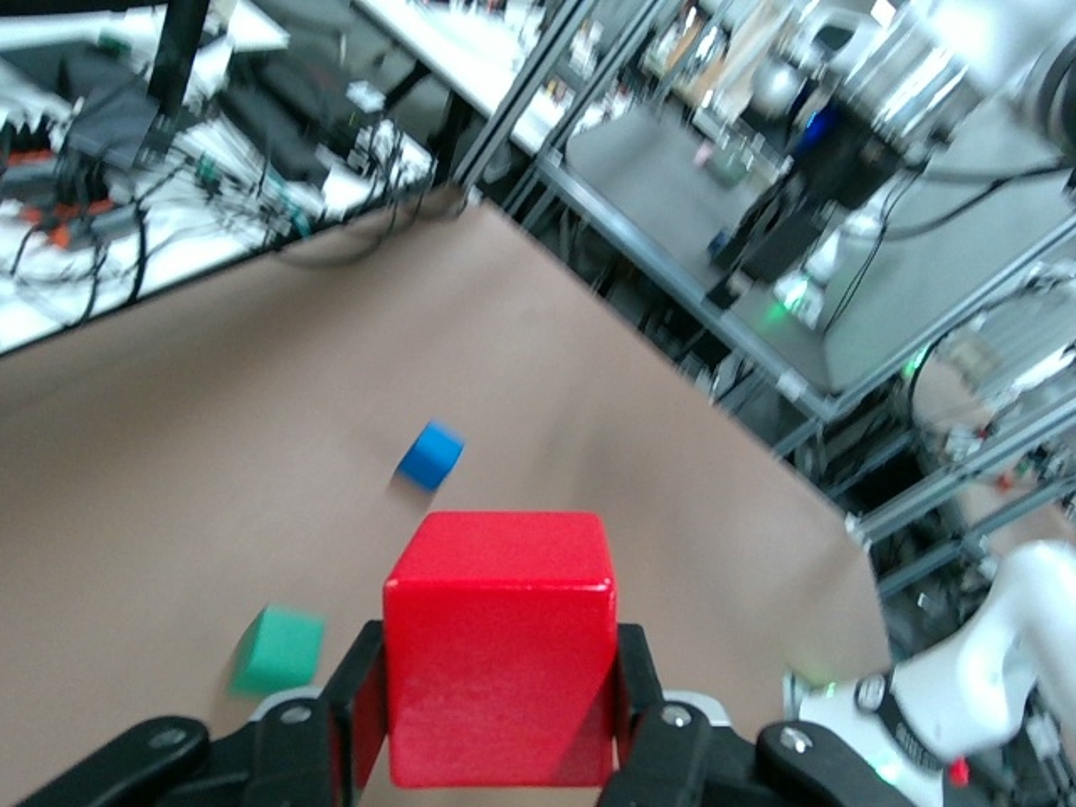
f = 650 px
With respect to the camera, is the green cube at (279, 649) moved farther or closer when it's brought to the red block at (500, 646)? Closer.
Across the image, toward the green cube at (279, 649), which way does the red block at (500, 646) need to go? Left or right? Left.
compared to the blue cube at (431, 456), is the green cube at (279, 649) farther from or closer to the camera? Closer.
Would you say the blue cube at (431, 456) is narrower than 77 millimeters? Reply YES or NO. YES.
